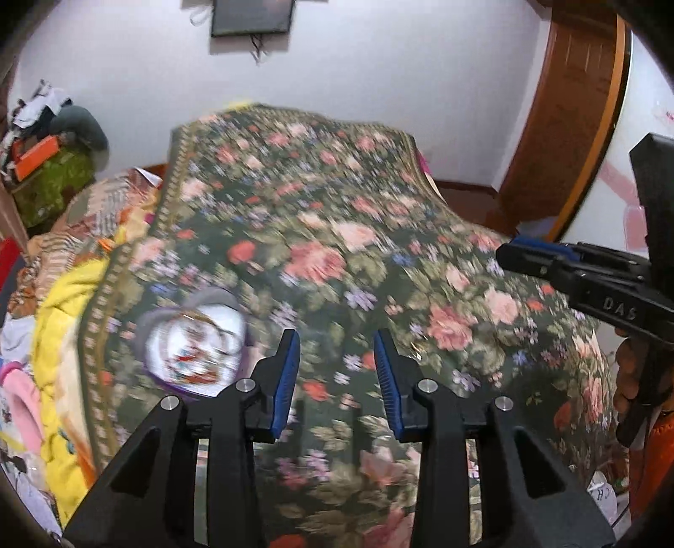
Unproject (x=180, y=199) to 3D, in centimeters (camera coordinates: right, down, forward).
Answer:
(-30.0, -13.8, 41.4)

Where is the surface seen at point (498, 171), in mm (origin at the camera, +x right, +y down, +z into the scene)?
(1431, -892, 1863)

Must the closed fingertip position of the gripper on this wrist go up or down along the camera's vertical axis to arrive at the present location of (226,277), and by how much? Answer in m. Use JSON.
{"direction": "up", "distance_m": 0.029}

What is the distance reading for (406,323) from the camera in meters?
0.249

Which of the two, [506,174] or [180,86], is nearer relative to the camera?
[180,86]

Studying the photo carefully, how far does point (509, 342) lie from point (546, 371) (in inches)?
2.10

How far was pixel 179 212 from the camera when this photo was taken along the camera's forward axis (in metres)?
0.400

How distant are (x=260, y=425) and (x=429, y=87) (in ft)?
5.883

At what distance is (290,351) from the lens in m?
0.102

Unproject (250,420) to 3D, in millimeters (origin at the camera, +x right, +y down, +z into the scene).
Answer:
(-26, 43, 64)

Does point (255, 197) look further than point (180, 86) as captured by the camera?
No

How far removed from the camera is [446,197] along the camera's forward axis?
1799 millimetres

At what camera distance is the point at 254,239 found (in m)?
0.263

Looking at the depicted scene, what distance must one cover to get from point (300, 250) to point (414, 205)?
444 mm

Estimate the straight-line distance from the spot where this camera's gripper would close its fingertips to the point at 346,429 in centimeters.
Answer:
9.5

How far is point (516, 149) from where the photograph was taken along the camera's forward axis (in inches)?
62.00

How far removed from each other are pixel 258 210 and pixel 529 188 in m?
2.049

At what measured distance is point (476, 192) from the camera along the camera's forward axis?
2004 millimetres

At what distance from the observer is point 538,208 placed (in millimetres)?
1462

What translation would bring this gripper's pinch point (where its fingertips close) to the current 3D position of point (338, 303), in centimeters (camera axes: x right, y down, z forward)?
(0.1, -0.5, 10.5)

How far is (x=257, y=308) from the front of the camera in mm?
231

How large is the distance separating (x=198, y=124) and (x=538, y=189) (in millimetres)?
2082

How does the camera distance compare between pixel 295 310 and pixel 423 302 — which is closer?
pixel 295 310

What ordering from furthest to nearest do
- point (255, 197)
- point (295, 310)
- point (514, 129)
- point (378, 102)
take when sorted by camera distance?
1. point (514, 129)
2. point (378, 102)
3. point (255, 197)
4. point (295, 310)

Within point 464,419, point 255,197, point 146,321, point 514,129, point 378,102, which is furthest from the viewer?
point 514,129

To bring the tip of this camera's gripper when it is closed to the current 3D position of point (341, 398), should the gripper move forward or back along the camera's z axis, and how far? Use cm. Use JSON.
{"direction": "forward", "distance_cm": 5.9}

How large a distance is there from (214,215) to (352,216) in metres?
0.251
